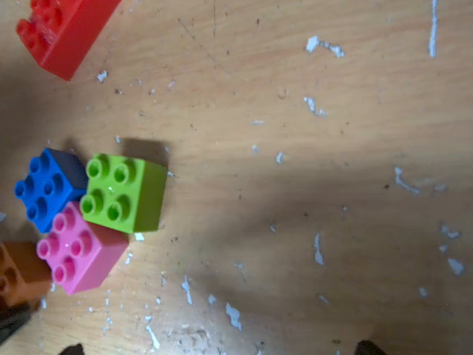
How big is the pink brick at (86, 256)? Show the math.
Real span ≈ 3.5 cm
Edge pixels: (50, 233), (109, 272)
Span in the image = √((109 − 50)² + (272 − 233)²) = 71 px
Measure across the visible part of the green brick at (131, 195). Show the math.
Real span ≈ 3.6 cm
Edge pixels: (87, 188), (162, 201)
Span in the image = √((162 − 87)² + (201 − 188)²) = 76 px
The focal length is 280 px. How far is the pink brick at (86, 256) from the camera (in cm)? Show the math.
Depth = focal length × real span / span in the image = 280 × 3.5 / 71 = 13.8 cm
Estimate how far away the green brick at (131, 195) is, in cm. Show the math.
Depth = focal length × real span / span in the image = 280 × 3.6 / 76 = 13.3 cm
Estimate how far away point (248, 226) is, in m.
0.123
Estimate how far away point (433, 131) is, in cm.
9.9
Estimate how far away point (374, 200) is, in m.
0.105
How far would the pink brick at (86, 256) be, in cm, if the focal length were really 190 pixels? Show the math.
Depth = focal length × real span / span in the image = 190 × 3.5 / 71 = 9.4 cm
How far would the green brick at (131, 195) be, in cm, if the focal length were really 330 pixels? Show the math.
Depth = focal length × real span / span in the image = 330 × 3.6 / 76 = 15.6 cm
